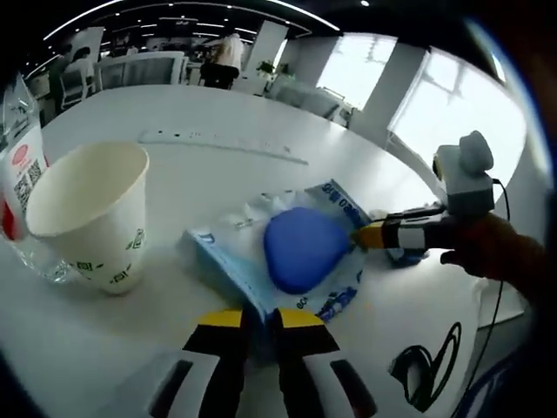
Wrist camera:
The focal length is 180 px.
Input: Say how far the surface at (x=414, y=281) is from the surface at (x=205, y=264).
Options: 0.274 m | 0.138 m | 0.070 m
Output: 0.274 m
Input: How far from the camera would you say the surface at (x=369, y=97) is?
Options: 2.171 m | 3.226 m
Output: 2.171 m
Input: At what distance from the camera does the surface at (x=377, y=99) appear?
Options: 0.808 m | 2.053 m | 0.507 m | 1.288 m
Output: 2.053 m
